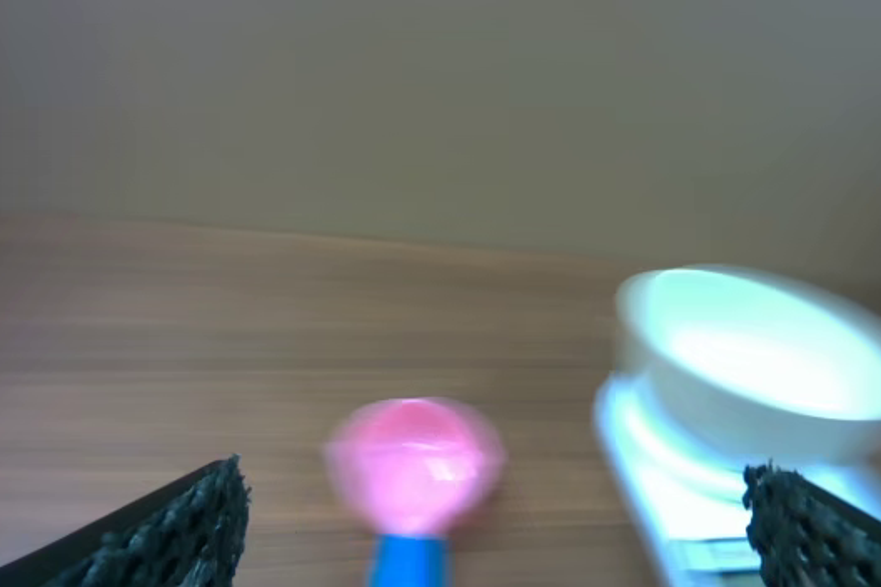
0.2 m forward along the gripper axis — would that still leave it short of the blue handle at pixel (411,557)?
no
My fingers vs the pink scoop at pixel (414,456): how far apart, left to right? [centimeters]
5.7 cm left
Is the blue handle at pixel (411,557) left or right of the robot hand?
left
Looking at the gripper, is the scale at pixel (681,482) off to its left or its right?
right
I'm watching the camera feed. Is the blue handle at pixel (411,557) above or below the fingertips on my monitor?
below
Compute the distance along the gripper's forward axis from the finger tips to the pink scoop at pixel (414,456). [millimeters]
~182 mm
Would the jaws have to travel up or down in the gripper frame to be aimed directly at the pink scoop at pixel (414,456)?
down
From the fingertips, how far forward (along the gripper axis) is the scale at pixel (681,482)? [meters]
~0.169 m
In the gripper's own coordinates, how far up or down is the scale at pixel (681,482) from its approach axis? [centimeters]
16.4 cm down
